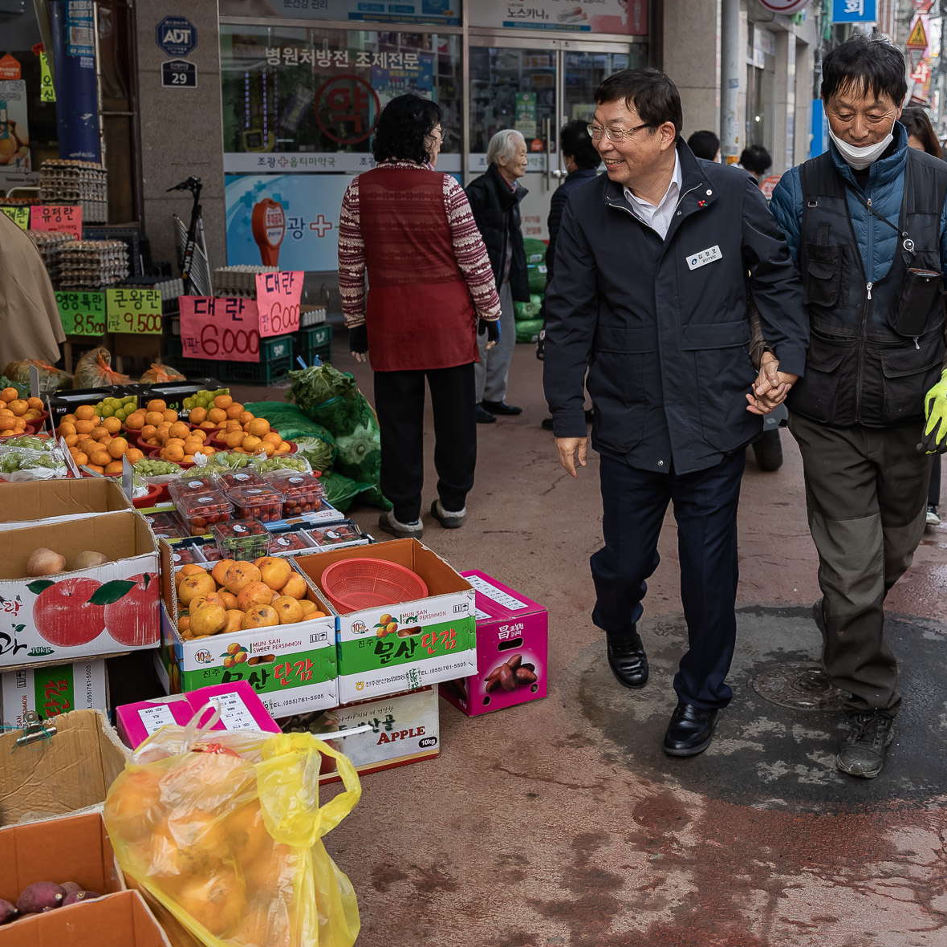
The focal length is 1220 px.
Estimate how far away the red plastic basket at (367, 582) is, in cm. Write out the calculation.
Edge pixels: (322, 590), (416, 573)
Real size ≈ 32.0 cm
Size in the image = √((416 − 322)² + (590 − 573)²) = 96 px
Depth = focal length × real size / size in the image = 1220 × 32.0 / 96 = 406.7 cm
